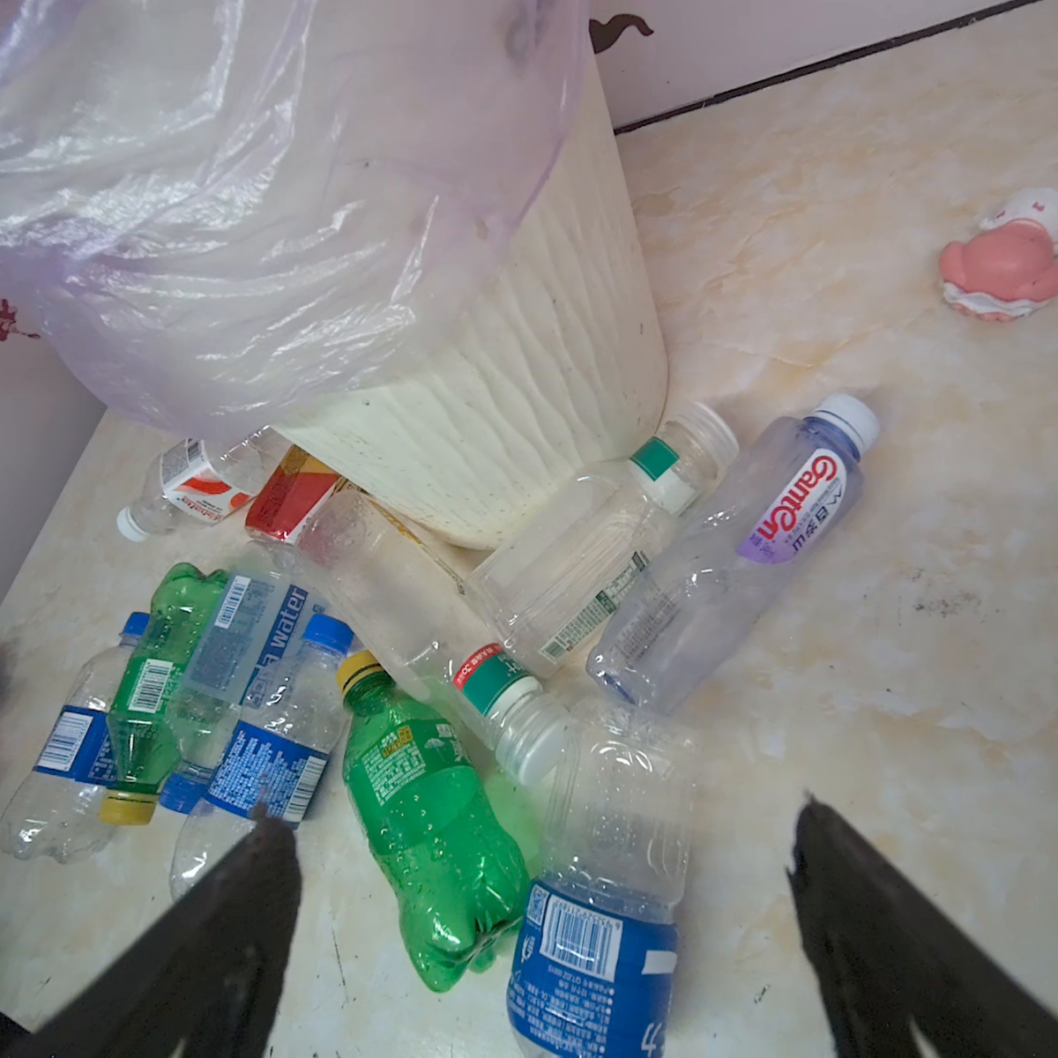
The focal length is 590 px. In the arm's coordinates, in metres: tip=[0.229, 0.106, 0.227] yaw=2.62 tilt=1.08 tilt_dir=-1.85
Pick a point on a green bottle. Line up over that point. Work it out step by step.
Green bottle: at (447, 853)
Where the gripper would land: (748, 890)
Offset right in the picture ≈ -0.127 m
Offset up in the picture ≈ 0.011 m
Picture right, in the arm's axes = (cos(yaw), sin(yaw)) = (cos(2.62), sin(2.62)) = (-0.867, 0.498)
Picture up, in the arm's axes = (-sin(yaw), cos(yaw)) = (-0.498, -0.867)
Move = offset right × picture right + offset up × picture up = -0.127 × (-0.867, 0.498) + 0.011 × (-0.498, -0.867) = (0.105, -0.073) m
Goal = tip + move = (0.229, 0.106) + (0.105, -0.073) = (0.334, 0.033) m
Distance to move = √(0.105² + (-0.073)²) = 0.128 m
Lined up before moving (within 0.02 m)? 0.128 ≥ 0.02, so no
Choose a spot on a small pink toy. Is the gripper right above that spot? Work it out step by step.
Small pink toy: at (1005, 273)
Where the gripper would land: (748, 890)
Offset right in the picture ≈ 0.178 m
Offset up in the picture ≈ 0.256 m
Picture right, in the arm's axes = (cos(yaw), sin(yaw)) = (cos(2.62), sin(2.62)) = (-0.867, 0.498)
Picture up, in the arm's axes = (-sin(yaw), cos(yaw)) = (-0.498, -0.867)
Move = offset right × picture right + offset up × picture up = 0.178 × (-0.867, 0.498) + 0.256 × (-0.498, -0.867) = (-0.282, -0.133) m
Goal = tip + move = (0.229, 0.106) + (-0.282, -0.133) = (-0.053, -0.027) m
Distance to move = √((-0.282)² + (-0.133)²) = 0.312 m
Lined up (within 0.02 m)? 0.312 ≥ 0.02, so no
